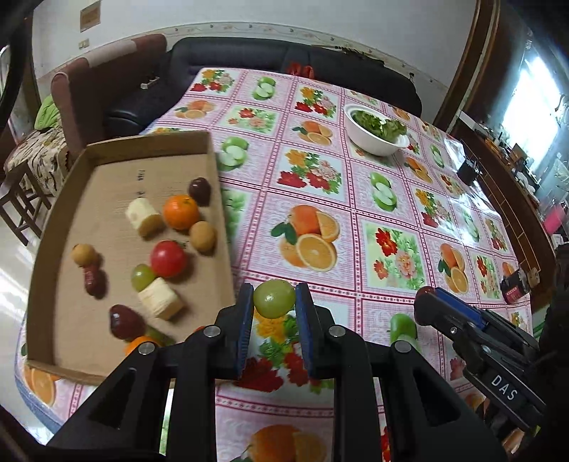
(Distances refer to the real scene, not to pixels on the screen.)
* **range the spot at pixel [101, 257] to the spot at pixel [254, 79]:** 481 millimeters
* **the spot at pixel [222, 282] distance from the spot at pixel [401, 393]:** 165 millimeters
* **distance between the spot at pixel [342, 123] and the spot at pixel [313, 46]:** 1227 millimeters
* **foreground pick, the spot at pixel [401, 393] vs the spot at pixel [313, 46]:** the spot at pixel [401, 393]
